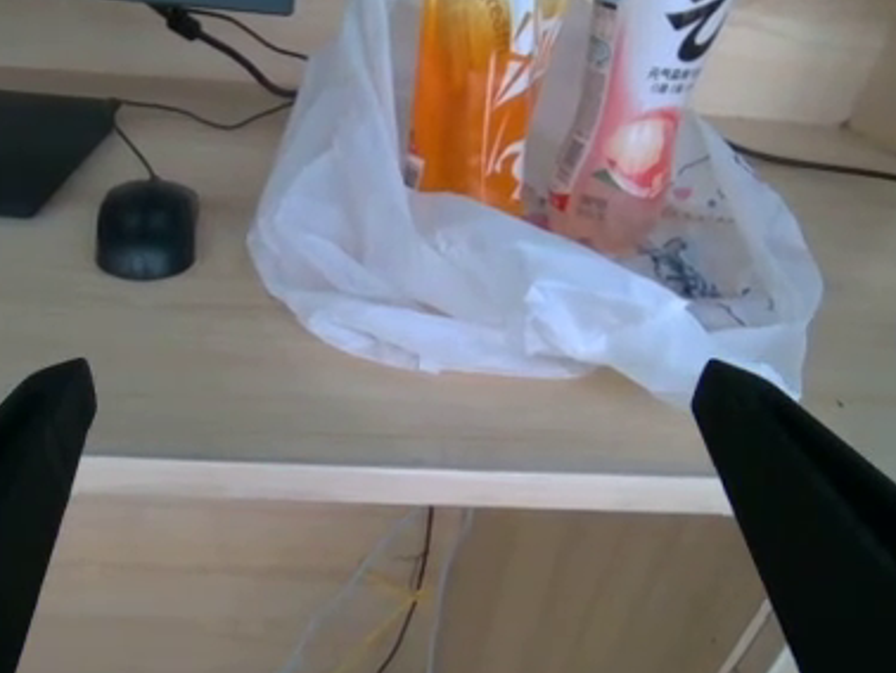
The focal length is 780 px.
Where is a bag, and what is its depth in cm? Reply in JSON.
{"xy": [430, 283], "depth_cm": 33.2}
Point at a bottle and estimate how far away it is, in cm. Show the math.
Pixel: (494, 13)
Endpoints: (421, 68), (537, 93)
Size in pixels = √((537 − 421)² + (93 − 68)²) = 119 px
Real size ≈ 5.7 cm
Depth = focal length × real size / size in pixels = 780 × 5.7 / 119 = 37.4 cm
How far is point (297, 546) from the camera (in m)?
0.96
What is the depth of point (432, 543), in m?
0.94
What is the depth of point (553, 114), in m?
0.46
